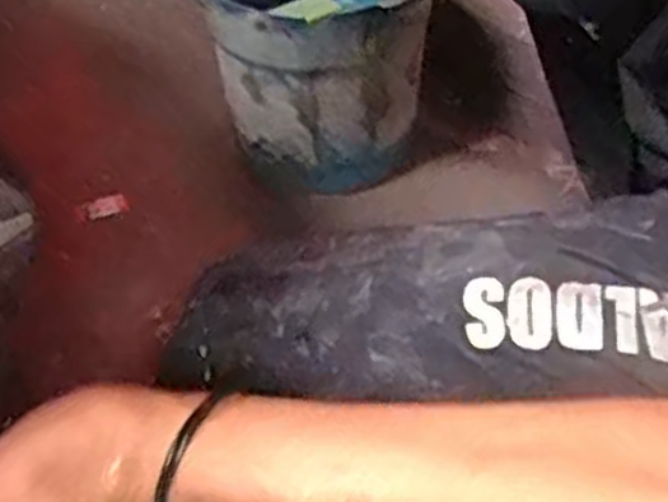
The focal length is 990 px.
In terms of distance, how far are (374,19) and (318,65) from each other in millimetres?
69

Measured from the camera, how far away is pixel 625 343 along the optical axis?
1.418ft

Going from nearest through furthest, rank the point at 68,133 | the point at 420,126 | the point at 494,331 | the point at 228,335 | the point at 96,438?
the point at 96,438, the point at 494,331, the point at 228,335, the point at 420,126, the point at 68,133

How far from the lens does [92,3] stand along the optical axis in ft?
4.992

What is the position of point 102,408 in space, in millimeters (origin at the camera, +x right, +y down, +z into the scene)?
(-90, 61, 387)

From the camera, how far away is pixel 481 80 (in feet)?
3.700

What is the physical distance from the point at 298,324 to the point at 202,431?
0.111 metres

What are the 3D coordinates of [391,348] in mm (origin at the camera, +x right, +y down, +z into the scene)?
(27, 46, 469)

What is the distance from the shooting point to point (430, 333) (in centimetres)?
46.3

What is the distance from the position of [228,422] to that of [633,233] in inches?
8.68

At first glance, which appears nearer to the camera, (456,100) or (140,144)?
(456,100)

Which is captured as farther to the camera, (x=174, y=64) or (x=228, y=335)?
(x=174, y=64)

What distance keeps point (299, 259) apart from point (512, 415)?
176 millimetres

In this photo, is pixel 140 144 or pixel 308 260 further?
pixel 140 144

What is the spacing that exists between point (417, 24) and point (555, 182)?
23.1 centimetres

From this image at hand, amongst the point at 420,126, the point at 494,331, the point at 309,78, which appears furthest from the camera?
the point at 420,126

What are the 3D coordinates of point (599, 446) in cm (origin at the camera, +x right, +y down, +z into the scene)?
(9.7, 7.1, 36.5)

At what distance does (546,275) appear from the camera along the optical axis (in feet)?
1.510

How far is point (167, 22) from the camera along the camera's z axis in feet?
5.153

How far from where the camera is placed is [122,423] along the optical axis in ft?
1.269

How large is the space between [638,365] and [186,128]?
122.1cm

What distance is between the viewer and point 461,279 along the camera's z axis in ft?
1.545

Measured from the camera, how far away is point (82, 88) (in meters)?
1.489
